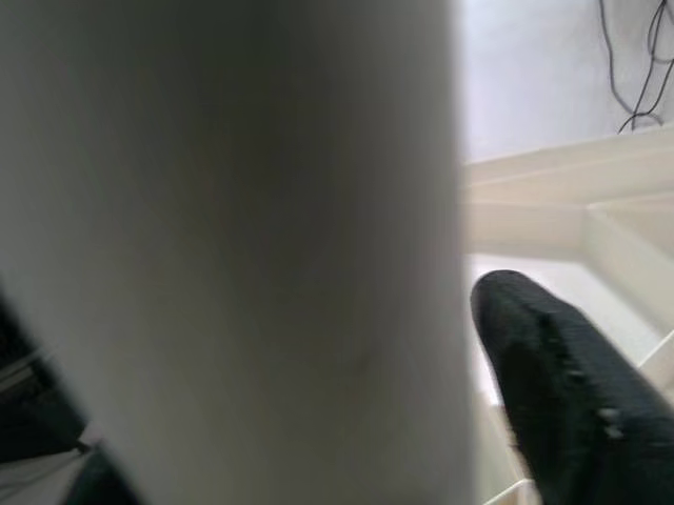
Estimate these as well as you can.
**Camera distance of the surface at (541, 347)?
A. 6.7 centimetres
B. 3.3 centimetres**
A

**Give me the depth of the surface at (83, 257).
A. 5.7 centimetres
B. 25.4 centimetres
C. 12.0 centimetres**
A

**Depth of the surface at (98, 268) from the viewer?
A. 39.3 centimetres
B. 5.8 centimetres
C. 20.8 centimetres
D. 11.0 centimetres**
B

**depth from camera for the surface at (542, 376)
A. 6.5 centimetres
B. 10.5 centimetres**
A

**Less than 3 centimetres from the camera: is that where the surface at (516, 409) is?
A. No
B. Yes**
A

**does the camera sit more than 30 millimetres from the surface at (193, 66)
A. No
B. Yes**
B

